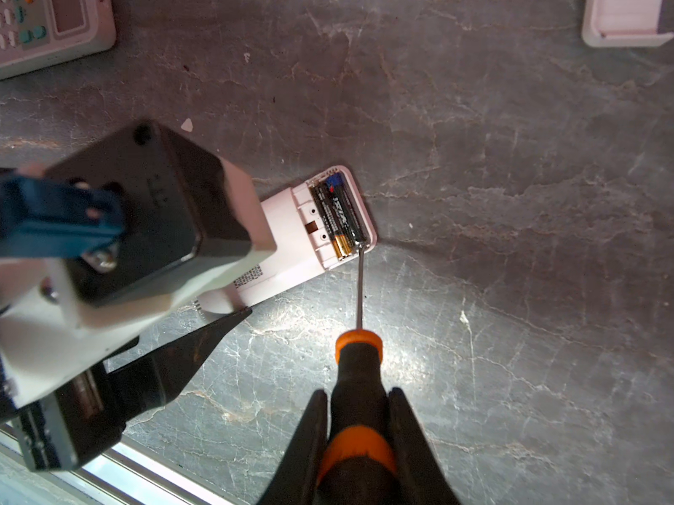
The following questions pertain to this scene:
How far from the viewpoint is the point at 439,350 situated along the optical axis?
7.02 inches

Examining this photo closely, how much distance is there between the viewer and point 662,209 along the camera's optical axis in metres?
0.143

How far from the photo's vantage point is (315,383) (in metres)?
0.200

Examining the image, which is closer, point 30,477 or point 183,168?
point 183,168

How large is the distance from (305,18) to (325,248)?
13.5 cm

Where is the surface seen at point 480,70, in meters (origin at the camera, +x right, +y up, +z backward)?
(0.082, 0.098, -0.156)

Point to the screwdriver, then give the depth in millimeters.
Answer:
[357,385], 83 millimeters

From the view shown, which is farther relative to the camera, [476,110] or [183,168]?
[476,110]

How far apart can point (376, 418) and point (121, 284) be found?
67 mm

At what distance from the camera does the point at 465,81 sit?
0.519 ft

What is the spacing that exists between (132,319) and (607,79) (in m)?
0.232

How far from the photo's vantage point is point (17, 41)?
8.09 inches

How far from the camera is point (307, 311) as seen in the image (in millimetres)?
196

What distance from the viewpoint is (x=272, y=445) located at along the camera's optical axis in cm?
21.3

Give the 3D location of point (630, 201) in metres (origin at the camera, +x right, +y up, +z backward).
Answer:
(0.161, 0.026, -0.146)

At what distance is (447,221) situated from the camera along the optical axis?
169mm

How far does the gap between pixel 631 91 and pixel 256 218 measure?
201 millimetres

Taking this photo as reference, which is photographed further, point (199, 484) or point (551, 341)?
point (199, 484)

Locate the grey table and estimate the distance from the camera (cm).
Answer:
[565, 197], 15.3 cm
